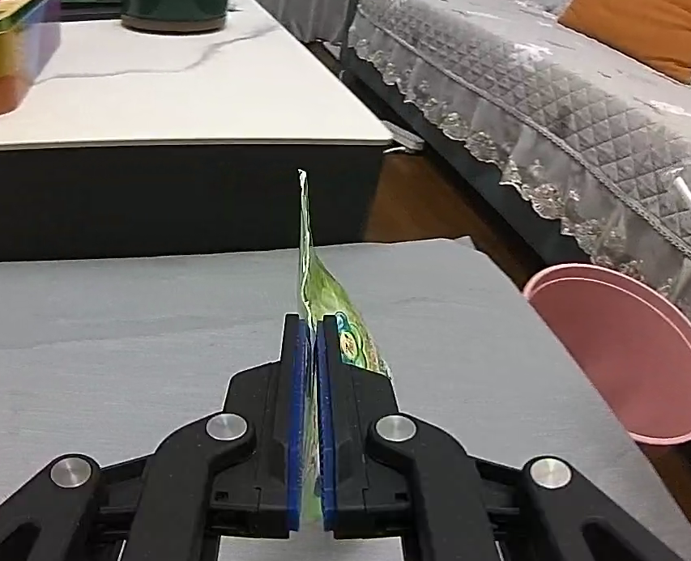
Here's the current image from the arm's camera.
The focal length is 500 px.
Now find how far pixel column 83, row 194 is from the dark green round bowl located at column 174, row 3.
About 335mm
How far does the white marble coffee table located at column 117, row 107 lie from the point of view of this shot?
About 335mm
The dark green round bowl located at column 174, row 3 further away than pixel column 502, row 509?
Yes
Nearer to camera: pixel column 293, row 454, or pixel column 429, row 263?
Pixel column 293, row 454
